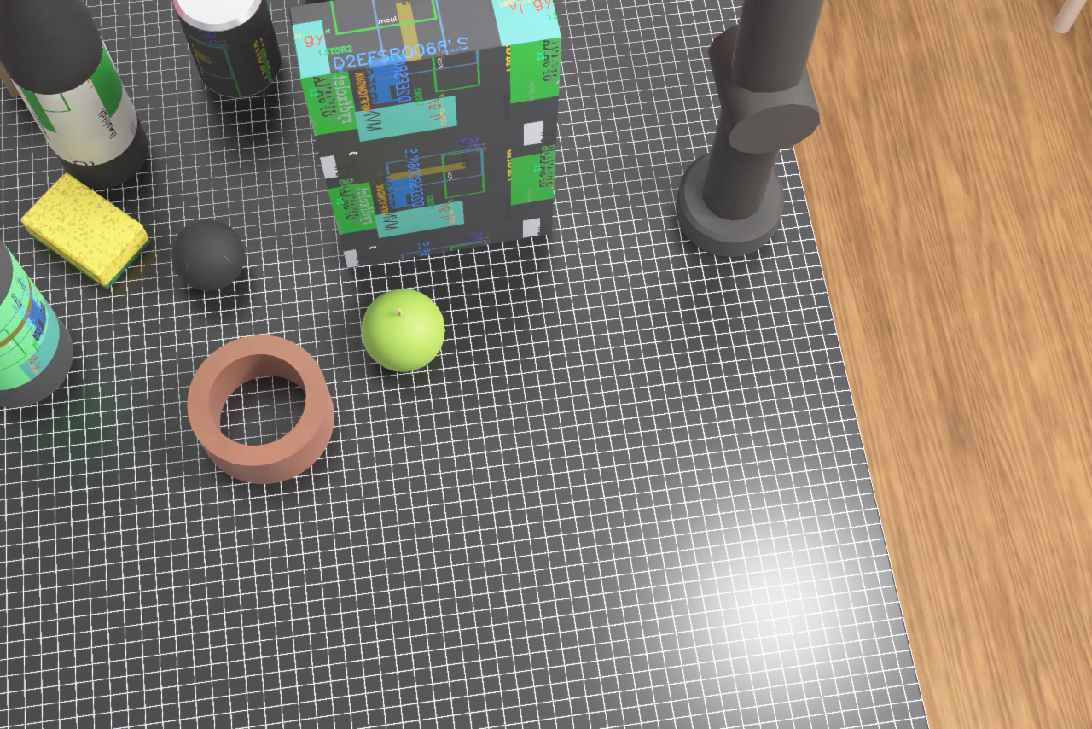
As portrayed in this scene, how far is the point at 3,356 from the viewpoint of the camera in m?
1.098

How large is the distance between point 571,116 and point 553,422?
0.287 meters

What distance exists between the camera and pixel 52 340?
114.9 cm

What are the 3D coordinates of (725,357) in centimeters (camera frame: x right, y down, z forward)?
(14.9, -0.6, 121.2)

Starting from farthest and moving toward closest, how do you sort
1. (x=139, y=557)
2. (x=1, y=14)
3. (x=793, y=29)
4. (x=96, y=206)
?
(x=96, y=206) → (x=139, y=557) → (x=1, y=14) → (x=793, y=29)

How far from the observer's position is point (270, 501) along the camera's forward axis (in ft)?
3.804

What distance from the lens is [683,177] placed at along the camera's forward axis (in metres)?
1.236

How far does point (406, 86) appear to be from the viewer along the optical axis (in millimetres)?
995

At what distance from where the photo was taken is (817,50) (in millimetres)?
2349

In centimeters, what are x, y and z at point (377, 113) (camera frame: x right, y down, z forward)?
(-11.8, -17.5, 102.0)

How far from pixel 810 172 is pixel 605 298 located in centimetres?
112.6

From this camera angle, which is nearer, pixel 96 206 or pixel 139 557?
pixel 139 557

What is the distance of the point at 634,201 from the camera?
4.146 ft

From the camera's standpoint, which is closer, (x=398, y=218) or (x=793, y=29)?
(x=793, y=29)

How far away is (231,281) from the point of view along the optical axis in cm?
120.2

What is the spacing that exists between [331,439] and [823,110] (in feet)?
4.479

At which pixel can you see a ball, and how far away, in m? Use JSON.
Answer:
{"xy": [208, 254], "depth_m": 1.176}

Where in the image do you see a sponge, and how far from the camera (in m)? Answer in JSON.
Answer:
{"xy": [85, 230], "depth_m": 1.209}

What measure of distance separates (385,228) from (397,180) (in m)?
0.076
